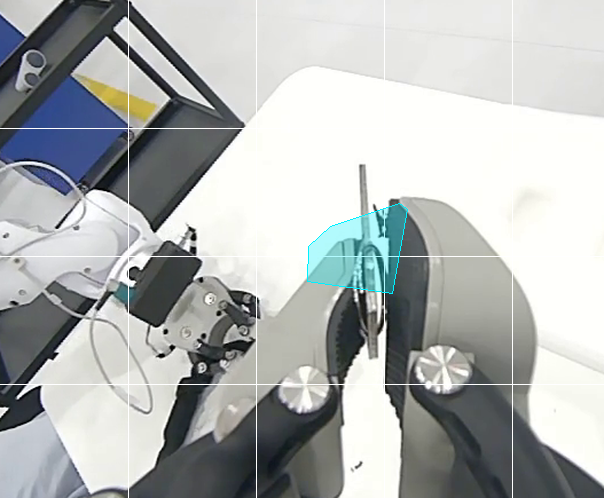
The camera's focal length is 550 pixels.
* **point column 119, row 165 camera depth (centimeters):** 147.3
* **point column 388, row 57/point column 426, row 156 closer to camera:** point column 426, row 156
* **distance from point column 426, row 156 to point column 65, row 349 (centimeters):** 54.3
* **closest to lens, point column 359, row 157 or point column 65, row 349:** point column 359, row 157
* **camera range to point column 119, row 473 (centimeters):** 61.7
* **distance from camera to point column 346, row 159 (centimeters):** 67.0
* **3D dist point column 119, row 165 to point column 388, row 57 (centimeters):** 84.8
